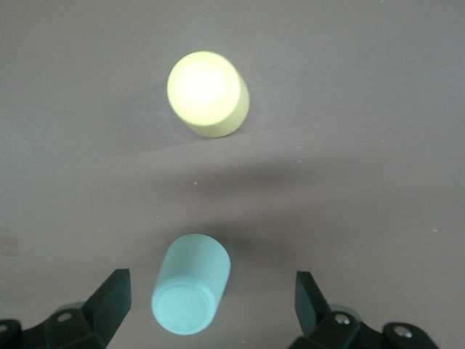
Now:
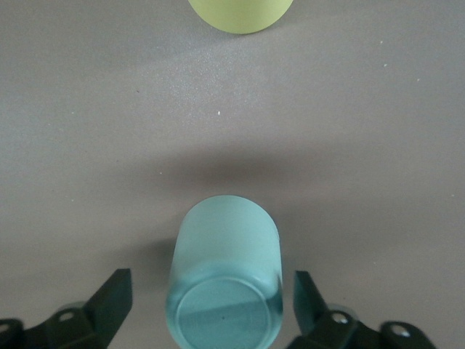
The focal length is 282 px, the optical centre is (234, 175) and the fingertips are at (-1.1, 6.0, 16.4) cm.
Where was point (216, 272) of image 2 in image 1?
[180, 283]
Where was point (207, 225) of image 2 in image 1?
[181, 254]
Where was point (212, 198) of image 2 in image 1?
[190, 235]
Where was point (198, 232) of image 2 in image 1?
[175, 258]
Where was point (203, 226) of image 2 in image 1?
[179, 255]
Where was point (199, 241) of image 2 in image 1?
[174, 265]
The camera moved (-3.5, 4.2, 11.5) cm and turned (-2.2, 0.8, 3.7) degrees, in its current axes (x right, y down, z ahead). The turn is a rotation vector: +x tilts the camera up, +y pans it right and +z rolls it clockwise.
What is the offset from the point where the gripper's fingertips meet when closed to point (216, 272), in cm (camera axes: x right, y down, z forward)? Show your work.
In image 1: (180, 283)
Lens distortion: small
Corrected for the turn = (180, 283) rotated by (2.2, -0.8, -3.7) degrees = (183, 274)
Disparity in x = 183 - 216 = -33 px
Pixels from centre = 183 - 234 = -51 px
Depth = (focal length * move right - pixels from centre * move ahead) / disparity = (282 * (-3.5) - (-51) * 11.5) / (-33) = (-987 - (-586.5)) / (-33) = -400.5 / (-33) = 12.1 cm
Right of the camera = (x - centre x) * depth / focal length = (216 - 234) * 12.1 / 282 = -0.8 cm
Down from the camera = (y - centre y) * depth / focal length = (272 - 175) * 12.1 / 282 = 4.2 cm
From the fingertips = (right, down, depth) - fingertips = (-0.8, 4.2, 12.1) - (-1.1, 6.0, 16.4) = (0.3, -1.8, -4.3) cm
Would the fingertips close on that exact spot? no
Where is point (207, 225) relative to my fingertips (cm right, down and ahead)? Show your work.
In image 1: (181, 254)
Lens distortion: small
Corrected for the turn = (181, 254) rotated by (2.2, -0.8, -3.7) degrees = (182, 246)
Disparity in x = 182 - 207 = -25 px
Pixels from centre = 182 - 234 = -52 px
Depth = (focal length * move right - pixels from centre * move ahead) / disparity = (282 * (-3.5) - (-52) * 11.5) / (-25) = (-987 - (-598)) / (-25) = -389 / (-25) = 15.6 cm
Right of the camera = (x - centre x) * depth / focal length = (207 - 234) * 15.6 / 282 = -1.5 cm
Down from the camera = (y - centre y) * depth / focal length = (225 - 175) * 15.6 / 282 = 2.8 cm
From the fingertips = (right, down, depth) - fingertips = (-1.5, 2.8, 15.6) - (-1.1, 6.0, 16.4) = (-0.4, -3.2, -0.8) cm
Would the fingertips close on that exact spot? no
